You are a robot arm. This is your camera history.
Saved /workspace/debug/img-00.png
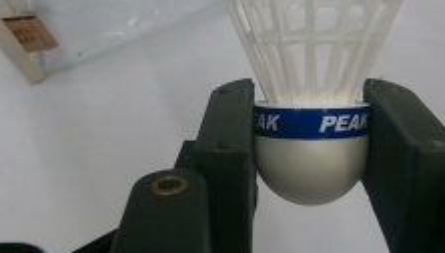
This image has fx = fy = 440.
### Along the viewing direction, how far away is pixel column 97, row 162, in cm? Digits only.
27.9

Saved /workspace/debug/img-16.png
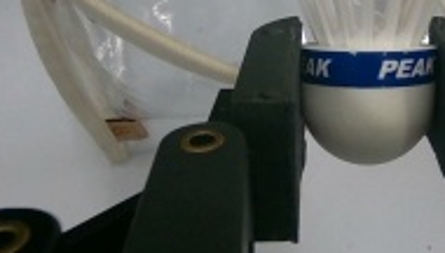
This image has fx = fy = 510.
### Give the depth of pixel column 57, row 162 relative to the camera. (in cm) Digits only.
35.7

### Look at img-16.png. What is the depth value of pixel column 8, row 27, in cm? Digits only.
39.1

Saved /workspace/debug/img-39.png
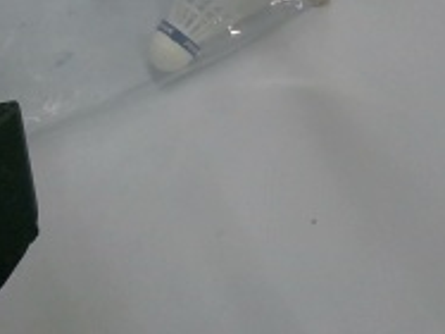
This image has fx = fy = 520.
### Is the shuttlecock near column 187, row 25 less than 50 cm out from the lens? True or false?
True.

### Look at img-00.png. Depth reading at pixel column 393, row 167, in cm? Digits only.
7.9

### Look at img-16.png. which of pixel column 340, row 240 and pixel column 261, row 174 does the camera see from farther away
pixel column 340, row 240

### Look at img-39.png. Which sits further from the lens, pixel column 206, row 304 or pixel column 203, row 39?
pixel column 203, row 39

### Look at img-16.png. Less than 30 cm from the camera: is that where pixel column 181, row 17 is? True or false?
False.

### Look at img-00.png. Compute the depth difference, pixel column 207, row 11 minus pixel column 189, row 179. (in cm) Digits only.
21.7

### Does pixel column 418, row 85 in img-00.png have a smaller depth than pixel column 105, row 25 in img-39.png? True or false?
True.

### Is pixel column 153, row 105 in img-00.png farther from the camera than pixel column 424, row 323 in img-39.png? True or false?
True.

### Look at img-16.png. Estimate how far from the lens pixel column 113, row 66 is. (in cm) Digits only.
36.7

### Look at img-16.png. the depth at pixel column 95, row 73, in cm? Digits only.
26.5

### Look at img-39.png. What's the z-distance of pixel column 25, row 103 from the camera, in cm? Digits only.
29.4

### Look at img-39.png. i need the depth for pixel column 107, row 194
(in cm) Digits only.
27.4

